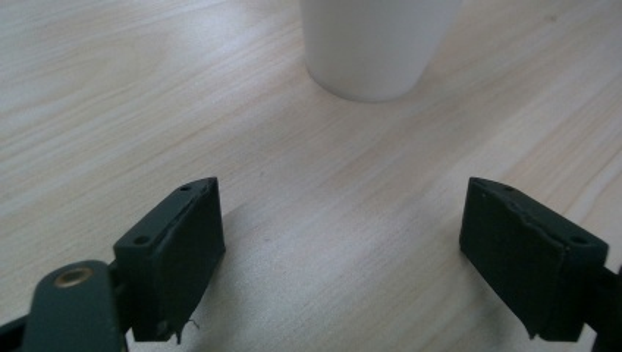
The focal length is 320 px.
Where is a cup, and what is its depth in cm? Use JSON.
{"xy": [377, 44], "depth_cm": 11.1}
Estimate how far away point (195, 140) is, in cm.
12.8
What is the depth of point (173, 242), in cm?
6.5
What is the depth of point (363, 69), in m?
0.123
